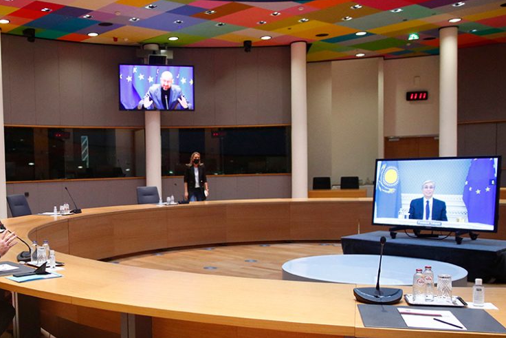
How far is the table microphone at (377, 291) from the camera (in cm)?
262.8
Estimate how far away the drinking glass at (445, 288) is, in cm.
261.7
